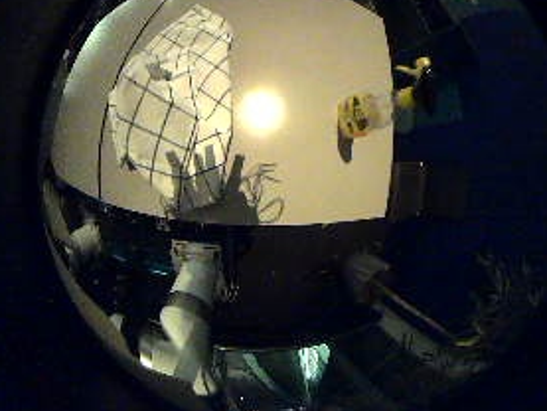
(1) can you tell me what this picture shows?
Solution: a dim fisheye view of a pale tabletop with a checked cloth and a yellowish spray bottle on it, a bright light spot in the middle, and a white robot arm below.
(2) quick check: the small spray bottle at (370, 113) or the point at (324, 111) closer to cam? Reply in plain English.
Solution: The small spray bottle at (370, 113), by the look of it.
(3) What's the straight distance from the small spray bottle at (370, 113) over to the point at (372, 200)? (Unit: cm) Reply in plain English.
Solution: About 24.6 cm.
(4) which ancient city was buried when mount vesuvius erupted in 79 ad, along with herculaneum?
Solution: pompeii
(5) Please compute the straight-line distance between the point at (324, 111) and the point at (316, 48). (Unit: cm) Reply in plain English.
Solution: ~19.4 cm
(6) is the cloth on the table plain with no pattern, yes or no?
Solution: no, it has dark grid lines
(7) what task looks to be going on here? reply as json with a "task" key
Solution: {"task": "probably handling a cloth or wiping a table, with a spray bottle nearby"}
